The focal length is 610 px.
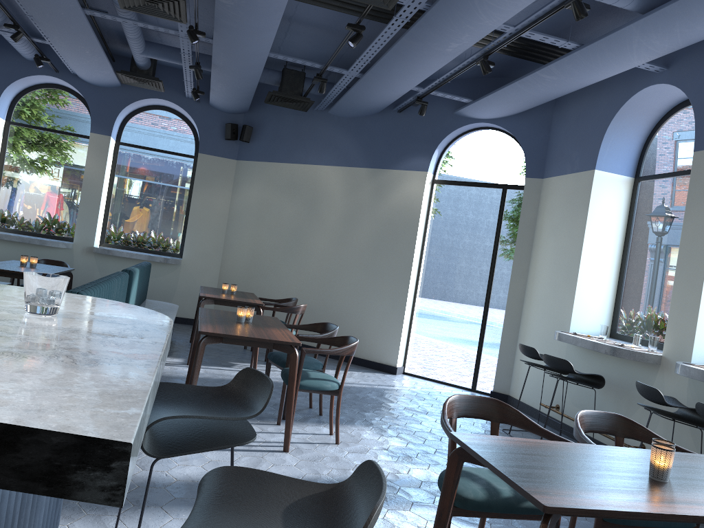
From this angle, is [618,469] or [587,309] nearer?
[618,469]

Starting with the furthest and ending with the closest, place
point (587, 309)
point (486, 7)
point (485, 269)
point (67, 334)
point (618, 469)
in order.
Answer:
point (485, 269)
point (587, 309)
point (486, 7)
point (618, 469)
point (67, 334)

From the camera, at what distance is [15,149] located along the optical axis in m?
9.34

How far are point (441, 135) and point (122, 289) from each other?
4491 mm

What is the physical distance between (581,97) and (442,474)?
5.18 metres

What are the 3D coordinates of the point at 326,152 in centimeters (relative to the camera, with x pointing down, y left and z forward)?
(-160, 37, 879)

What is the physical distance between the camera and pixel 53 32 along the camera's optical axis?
269 inches

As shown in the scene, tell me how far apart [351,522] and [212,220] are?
8.76 meters

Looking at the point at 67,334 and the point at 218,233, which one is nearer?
the point at 67,334

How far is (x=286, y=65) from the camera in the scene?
8.20m

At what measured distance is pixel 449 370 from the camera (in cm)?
780

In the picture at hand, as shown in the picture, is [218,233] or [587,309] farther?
[218,233]

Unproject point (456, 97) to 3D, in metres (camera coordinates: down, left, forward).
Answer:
(-1.97, -1.24, 7.25)

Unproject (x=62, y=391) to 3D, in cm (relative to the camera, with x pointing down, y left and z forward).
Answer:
(19, 43, 91)

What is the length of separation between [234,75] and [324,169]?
197 cm

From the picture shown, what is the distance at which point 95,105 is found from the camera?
9.12m

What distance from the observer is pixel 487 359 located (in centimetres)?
756

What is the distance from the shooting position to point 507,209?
24.9ft

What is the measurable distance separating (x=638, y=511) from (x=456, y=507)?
35.6 inches

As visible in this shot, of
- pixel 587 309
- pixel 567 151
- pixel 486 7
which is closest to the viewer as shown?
pixel 486 7

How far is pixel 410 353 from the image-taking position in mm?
8096

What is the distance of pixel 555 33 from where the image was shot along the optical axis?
6008mm

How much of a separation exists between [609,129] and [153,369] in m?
6.01
